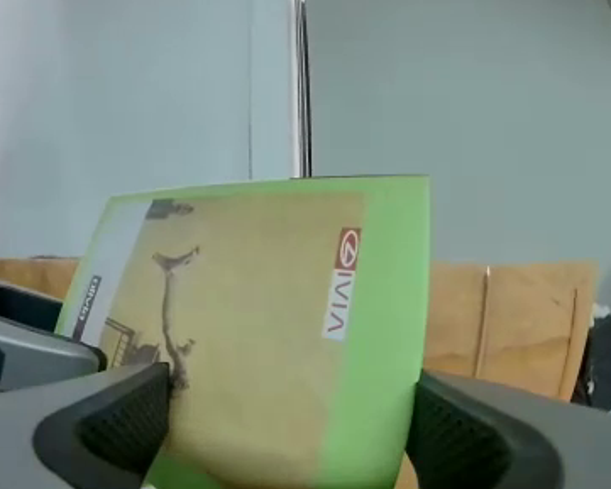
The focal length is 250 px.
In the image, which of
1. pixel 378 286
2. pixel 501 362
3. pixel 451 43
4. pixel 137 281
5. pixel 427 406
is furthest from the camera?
pixel 451 43

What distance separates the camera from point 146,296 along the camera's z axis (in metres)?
0.12

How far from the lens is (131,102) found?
58.0 centimetres

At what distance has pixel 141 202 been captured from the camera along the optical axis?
14.5 centimetres

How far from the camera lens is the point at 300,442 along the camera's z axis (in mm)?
81

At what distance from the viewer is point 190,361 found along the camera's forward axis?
0.10 m

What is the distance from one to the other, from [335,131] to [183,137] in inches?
16.59

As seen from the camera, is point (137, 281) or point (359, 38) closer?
point (137, 281)

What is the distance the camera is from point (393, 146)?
70.8cm

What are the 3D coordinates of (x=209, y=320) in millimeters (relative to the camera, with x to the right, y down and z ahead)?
(-43, 34, 107)

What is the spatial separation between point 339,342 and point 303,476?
0.05 metres

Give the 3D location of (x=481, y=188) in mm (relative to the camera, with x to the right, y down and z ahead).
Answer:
(542, -172, 704)

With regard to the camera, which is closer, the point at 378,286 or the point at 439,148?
the point at 378,286

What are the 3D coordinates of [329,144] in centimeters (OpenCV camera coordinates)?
(7.1, -28.9, 71.5)

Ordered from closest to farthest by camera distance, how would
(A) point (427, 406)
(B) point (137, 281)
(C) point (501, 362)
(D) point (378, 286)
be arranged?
1. (A) point (427, 406)
2. (D) point (378, 286)
3. (B) point (137, 281)
4. (C) point (501, 362)

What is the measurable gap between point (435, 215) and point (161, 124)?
80.6 centimetres

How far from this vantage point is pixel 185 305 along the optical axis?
0.366 feet

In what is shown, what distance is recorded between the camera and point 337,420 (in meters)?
0.08

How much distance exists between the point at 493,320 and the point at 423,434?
57.4cm

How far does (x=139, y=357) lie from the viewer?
0.11 m

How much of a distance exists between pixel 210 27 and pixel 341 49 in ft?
1.28

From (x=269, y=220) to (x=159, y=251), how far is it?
65mm

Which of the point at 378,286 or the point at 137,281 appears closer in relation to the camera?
the point at 378,286
